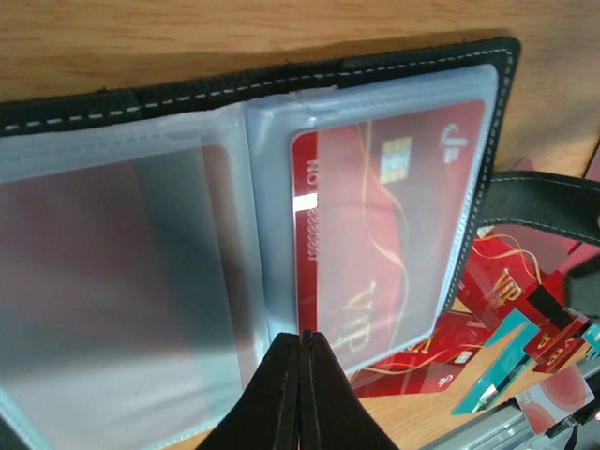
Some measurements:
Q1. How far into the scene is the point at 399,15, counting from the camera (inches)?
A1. 3.3 inches

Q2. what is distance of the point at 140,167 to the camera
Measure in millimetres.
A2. 68 millimetres

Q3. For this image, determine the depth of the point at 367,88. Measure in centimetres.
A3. 8.1 centimetres

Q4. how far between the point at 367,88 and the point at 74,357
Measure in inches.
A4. 3.5 inches

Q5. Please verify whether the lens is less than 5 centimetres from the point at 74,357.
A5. no

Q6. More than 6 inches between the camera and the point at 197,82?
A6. no

